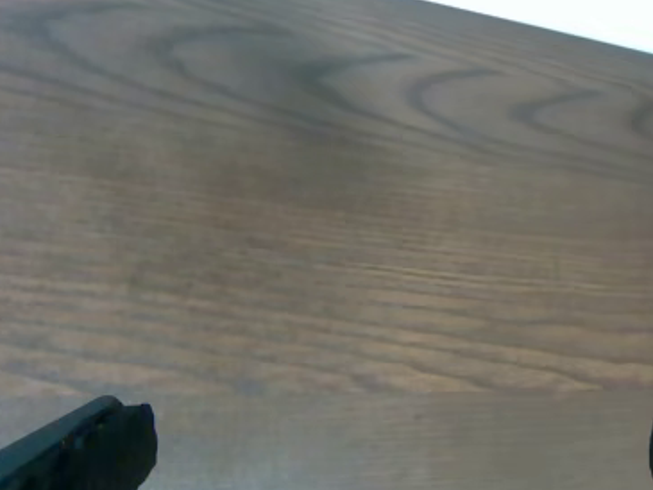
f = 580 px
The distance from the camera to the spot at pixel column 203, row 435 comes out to 14.9 in.
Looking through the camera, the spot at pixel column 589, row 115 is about 21.0 in away.
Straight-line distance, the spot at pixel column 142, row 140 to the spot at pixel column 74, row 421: 14.3 in.
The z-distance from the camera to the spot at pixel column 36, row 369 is 14.6 in.
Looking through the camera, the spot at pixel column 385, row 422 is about 16.0 in away.
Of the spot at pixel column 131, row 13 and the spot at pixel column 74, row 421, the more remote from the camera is the spot at pixel column 131, row 13.
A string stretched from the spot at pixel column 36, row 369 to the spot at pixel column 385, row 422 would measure 8.7 in.
